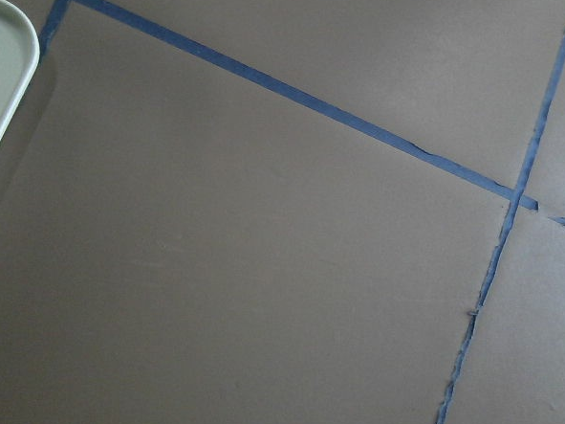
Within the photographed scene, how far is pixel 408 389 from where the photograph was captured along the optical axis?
37.2 centimetres

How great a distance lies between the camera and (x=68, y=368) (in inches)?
12.52

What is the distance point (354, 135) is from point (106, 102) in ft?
0.629

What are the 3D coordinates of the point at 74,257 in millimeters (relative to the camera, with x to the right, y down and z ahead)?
(-149, 33, 320)

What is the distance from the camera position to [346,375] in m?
0.361

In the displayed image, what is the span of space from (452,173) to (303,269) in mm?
155

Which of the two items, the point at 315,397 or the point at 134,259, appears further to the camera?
the point at 315,397

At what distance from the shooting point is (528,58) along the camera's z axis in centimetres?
40.0

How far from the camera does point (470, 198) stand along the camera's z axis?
38.6cm

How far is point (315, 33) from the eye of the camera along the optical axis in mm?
358

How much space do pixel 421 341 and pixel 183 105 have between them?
0.894ft

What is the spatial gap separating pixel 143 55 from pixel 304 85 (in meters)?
0.124

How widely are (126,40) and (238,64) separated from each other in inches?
3.28

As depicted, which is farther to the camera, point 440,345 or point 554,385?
point 554,385

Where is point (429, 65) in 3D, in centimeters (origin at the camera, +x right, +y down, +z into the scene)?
(12.6, -12.5, 37.9)

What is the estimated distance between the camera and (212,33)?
342mm

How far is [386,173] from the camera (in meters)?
0.370

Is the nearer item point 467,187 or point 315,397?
point 315,397

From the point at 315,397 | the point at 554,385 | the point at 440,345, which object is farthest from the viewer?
the point at 554,385

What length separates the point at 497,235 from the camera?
1.284ft

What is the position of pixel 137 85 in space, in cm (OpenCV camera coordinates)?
(-10.7, -9.3, 33.0)

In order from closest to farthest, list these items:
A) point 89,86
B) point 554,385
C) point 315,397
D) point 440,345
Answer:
point 89,86 → point 315,397 → point 440,345 → point 554,385
